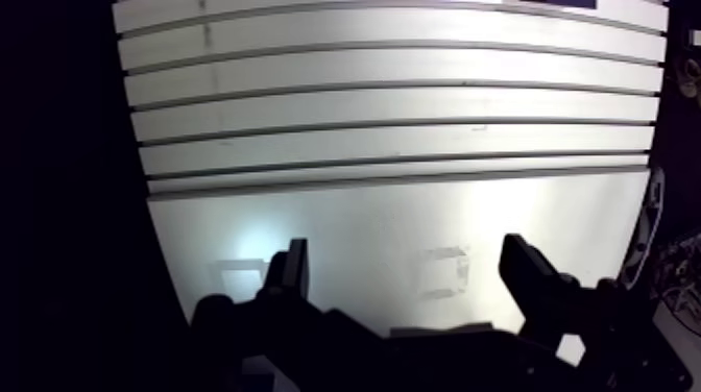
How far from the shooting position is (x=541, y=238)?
1.889 ft

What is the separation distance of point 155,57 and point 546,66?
1.657 ft

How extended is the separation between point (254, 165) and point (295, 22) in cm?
19.1

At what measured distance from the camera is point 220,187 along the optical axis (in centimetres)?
52.5

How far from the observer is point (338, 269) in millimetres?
584

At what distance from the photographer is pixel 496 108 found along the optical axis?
48.7cm

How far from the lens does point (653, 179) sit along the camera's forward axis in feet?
1.737

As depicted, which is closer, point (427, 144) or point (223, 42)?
point (223, 42)

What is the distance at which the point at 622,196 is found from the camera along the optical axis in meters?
0.543

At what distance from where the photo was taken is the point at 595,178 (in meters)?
0.528

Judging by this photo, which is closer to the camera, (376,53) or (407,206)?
(376,53)

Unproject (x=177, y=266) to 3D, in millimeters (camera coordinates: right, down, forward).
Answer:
(-239, 101, 569)

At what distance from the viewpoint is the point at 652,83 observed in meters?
0.463

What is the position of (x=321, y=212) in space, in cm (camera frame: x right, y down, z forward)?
(-1.8, 1.6, 53.9)

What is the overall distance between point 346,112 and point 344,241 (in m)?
0.183

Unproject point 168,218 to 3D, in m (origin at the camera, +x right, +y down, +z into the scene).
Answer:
(-0.235, 0.026, 0.530)

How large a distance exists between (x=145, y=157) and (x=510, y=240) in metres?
0.484

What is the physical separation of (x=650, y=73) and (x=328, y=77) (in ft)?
1.644

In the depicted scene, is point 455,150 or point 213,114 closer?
point 213,114

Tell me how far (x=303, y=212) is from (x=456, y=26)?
0.312 meters

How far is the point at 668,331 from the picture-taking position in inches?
71.28
